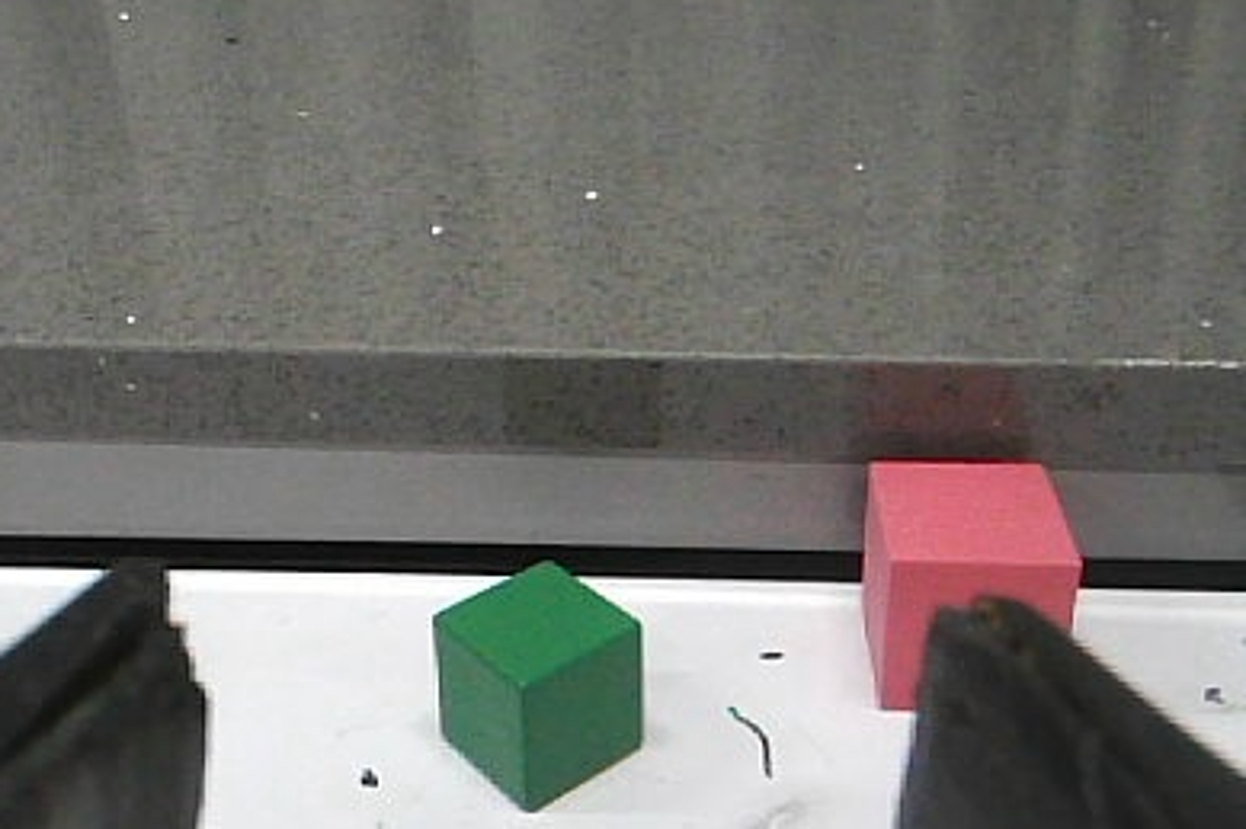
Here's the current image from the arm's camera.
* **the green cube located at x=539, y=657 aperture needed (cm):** 7.3
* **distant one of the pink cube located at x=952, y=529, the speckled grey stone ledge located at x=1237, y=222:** speckled grey stone ledge
